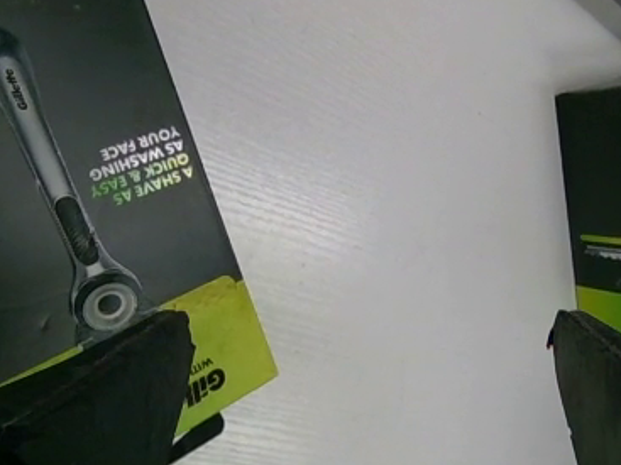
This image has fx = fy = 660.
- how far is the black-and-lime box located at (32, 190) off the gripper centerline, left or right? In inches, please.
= left 4.1
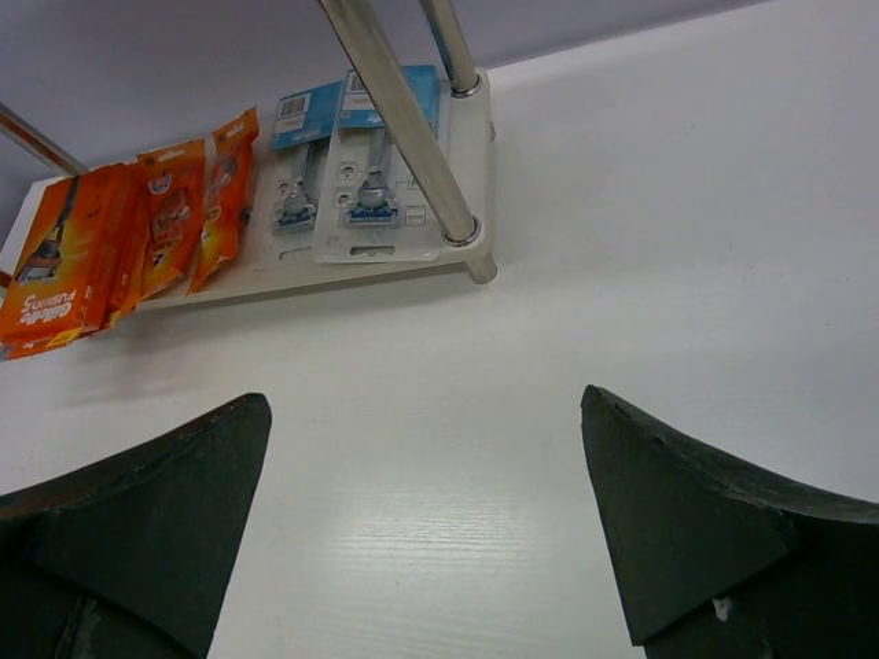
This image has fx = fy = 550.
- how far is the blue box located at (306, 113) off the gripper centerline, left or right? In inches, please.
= left 4.7
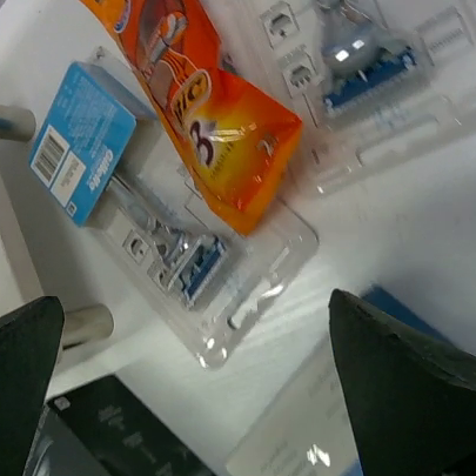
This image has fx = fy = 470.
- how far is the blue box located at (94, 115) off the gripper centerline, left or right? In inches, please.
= left 2.5
